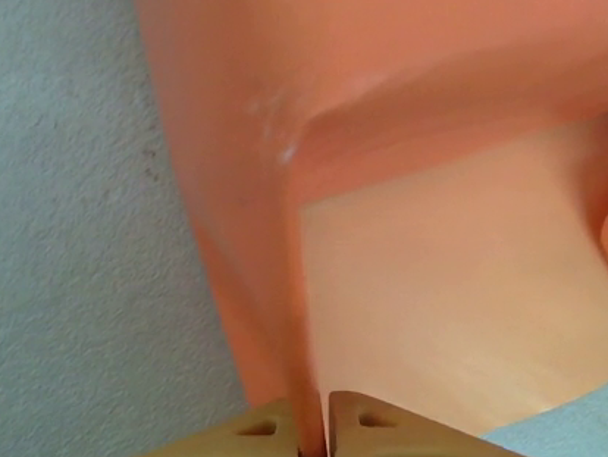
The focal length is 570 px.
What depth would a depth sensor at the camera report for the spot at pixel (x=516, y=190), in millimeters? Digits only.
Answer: 133
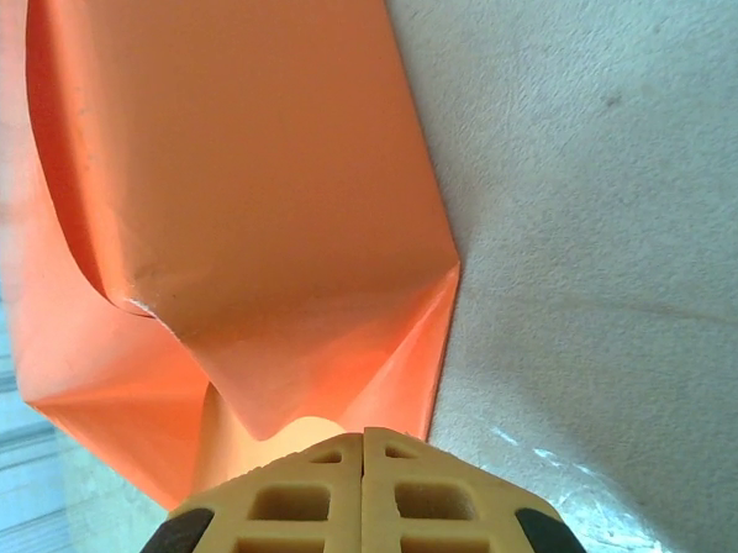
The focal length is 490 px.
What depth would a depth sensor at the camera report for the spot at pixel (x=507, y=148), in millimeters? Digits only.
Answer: 97
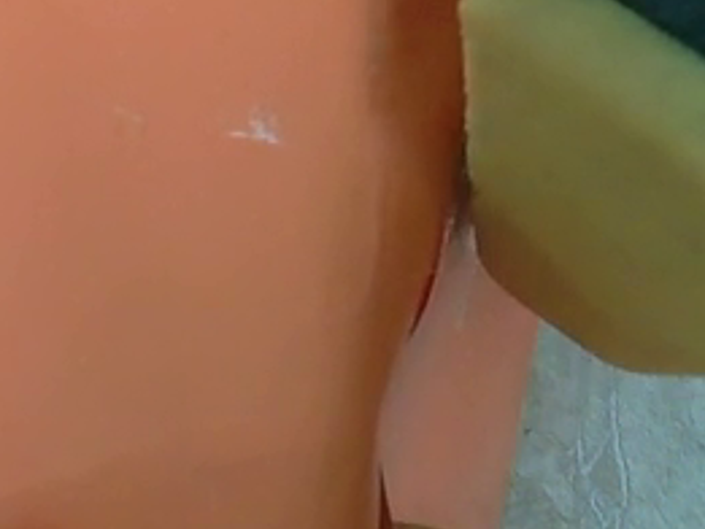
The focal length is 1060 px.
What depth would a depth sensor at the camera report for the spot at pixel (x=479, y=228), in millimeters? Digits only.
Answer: 84
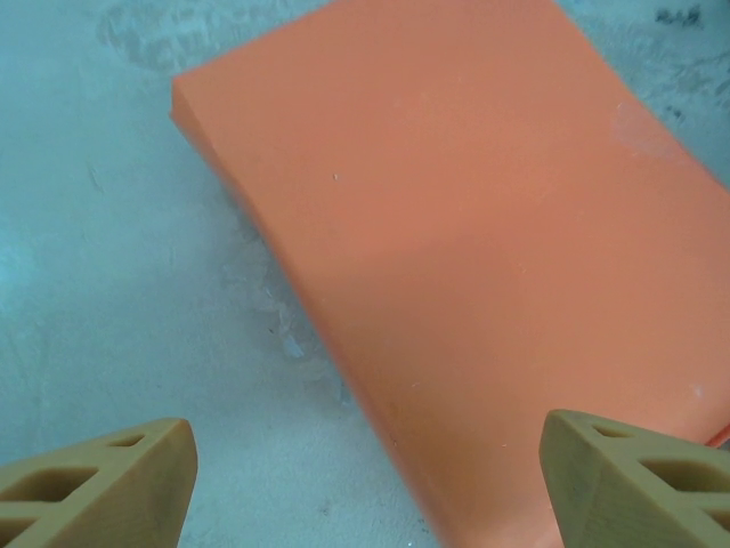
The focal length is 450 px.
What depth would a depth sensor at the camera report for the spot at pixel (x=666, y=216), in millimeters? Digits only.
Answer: 154
